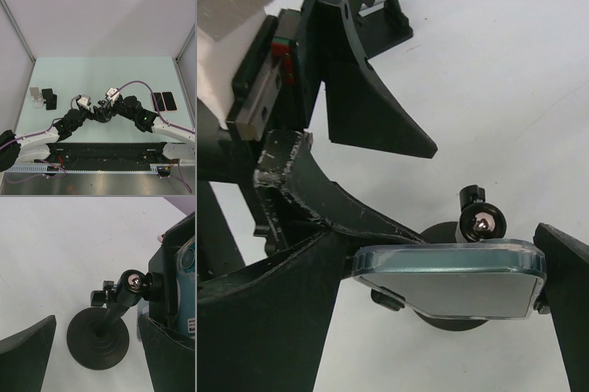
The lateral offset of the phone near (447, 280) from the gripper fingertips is 3 mm to the right.
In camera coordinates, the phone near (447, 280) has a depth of 125 mm.
